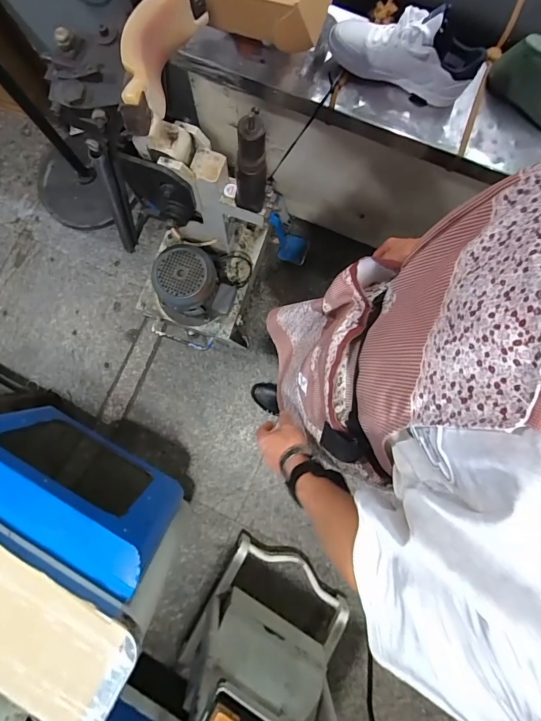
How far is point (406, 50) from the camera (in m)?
0.696
